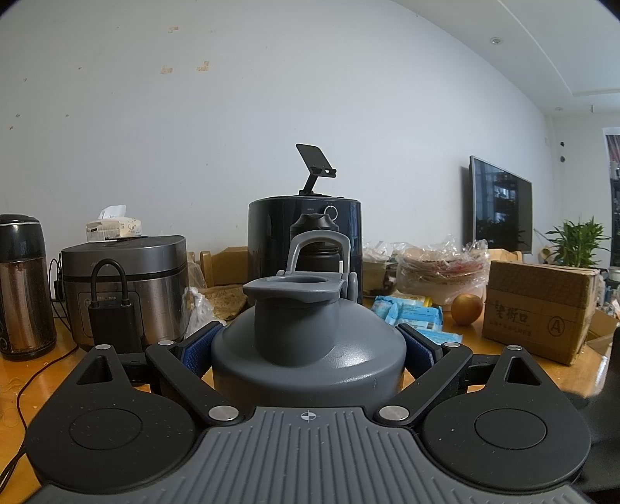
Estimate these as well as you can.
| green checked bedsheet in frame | NO |
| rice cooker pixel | (161, 297) |
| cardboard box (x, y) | (539, 310) |
